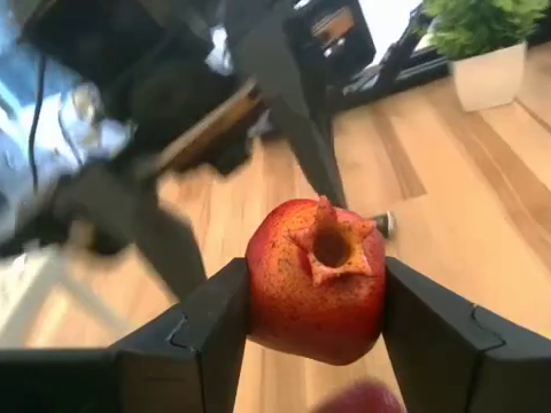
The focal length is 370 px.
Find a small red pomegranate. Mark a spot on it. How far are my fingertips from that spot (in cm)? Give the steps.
Where the fingertips would meet: at (318, 275), depth ≈ 11.0 cm
Small red pomegranate: at (316, 251), depth ≈ 9.6 cm
Ahead = object depth - fingertip depth = 9.6 - 11.0 = -1.4 cm
Right of the fingertips ≈ -0.2 cm
Down from the fingertips ≈ -0.8 cm
Total distance = √(ahead² + right² + down²) = √((-1.4)² + (-0.2)² + (-0.8)²) = 1.6 cm
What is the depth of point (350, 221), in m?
0.099
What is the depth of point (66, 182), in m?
0.160
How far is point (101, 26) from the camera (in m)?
0.144
